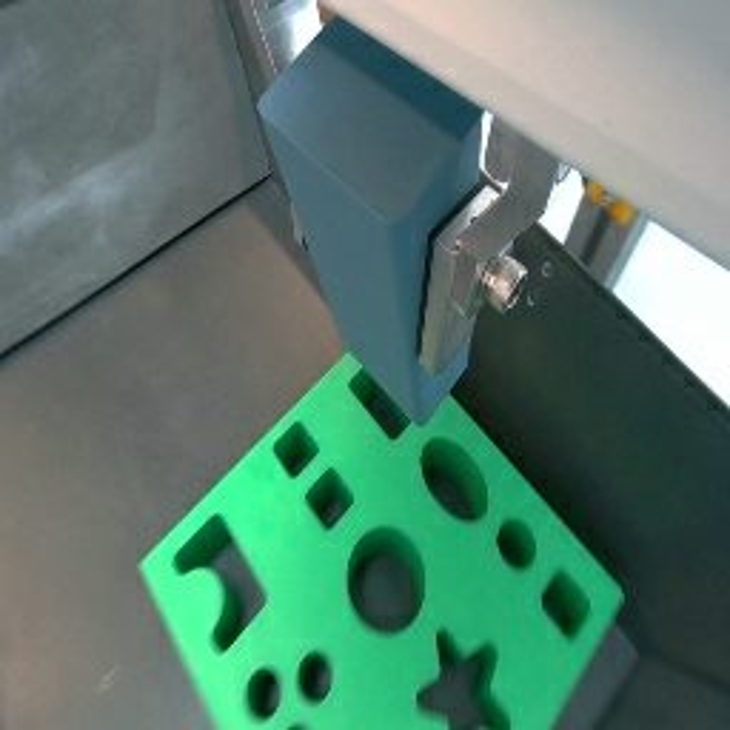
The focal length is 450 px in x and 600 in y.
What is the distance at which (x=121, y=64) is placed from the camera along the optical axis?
45.1 centimetres

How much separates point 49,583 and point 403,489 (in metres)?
0.281

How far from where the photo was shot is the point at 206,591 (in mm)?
293

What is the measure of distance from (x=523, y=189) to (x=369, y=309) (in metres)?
0.059

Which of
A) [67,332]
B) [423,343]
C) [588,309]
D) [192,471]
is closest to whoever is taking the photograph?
[423,343]

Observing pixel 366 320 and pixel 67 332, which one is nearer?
pixel 366 320

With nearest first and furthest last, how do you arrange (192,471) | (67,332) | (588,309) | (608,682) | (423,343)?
1. (423,343)
2. (588,309)
3. (608,682)
4. (192,471)
5. (67,332)

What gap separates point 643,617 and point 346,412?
236 millimetres

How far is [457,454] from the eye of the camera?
34.1 centimetres

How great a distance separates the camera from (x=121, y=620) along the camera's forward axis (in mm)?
333

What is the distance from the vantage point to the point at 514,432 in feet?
1.155

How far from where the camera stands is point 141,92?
0.460 meters

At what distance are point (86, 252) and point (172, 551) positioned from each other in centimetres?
27.4

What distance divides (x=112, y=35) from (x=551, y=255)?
0.452 m

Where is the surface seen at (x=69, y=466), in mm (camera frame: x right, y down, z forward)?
(-249, 66, 382)

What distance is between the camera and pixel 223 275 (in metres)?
0.465

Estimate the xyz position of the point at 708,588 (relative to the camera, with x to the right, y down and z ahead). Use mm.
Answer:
(214, 102, 268)

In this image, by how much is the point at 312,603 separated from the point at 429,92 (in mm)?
250

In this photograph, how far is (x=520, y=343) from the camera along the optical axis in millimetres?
326

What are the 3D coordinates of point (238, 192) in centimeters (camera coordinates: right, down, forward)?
(-13.5, -14.8, 50.6)

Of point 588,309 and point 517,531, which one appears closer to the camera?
point 588,309

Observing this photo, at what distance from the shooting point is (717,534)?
255 mm
